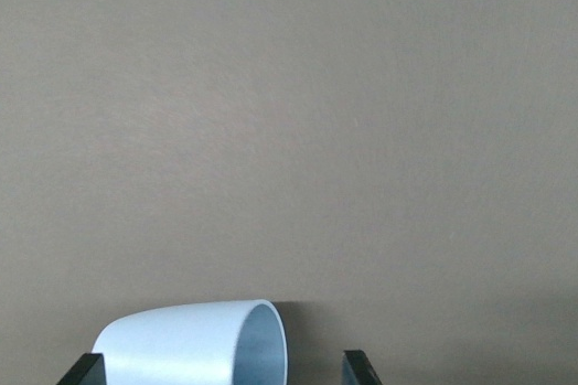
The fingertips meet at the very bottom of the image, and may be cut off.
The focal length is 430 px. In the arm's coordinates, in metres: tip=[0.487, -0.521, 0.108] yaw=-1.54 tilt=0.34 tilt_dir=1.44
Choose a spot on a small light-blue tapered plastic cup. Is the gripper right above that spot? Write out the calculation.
Small light-blue tapered plastic cup: pixel (196, 369)
Where the gripper would land: (297, 308)
Gap right in the image ≈ -0.035 m
Gap up in the image ≈ -0.015 m
Image right, in the arm's axes = (cos(yaw), sin(yaw)) = (cos(-1.54), sin(-1.54)) = (0.031, -1.000)
Image up, in the arm's axes = (-sin(yaw), cos(yaw)) = (1.000, 0.031)
Move = gap right * image right + gap up * image up = -0.035 * (0.031, -1.000) + (-0.015) * (1.000, 0.031) = (-0.016, 0.035) m
Goal = tip + move = (0.487, -0.521) + (-0.016, 0.035) = (0.471, -0.486) m
Distance to move = sqrt((-0.016)^2 + 0.035^2) = 0.038 m
Lined up (within 0.02 m)? 0.038 >= 0.02, so no
